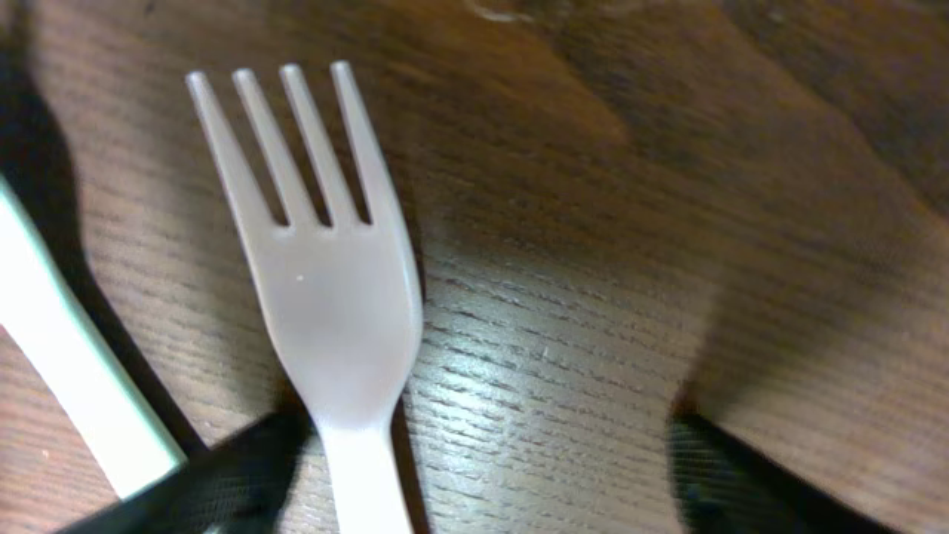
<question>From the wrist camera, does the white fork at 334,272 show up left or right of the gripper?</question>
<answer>left</answer>
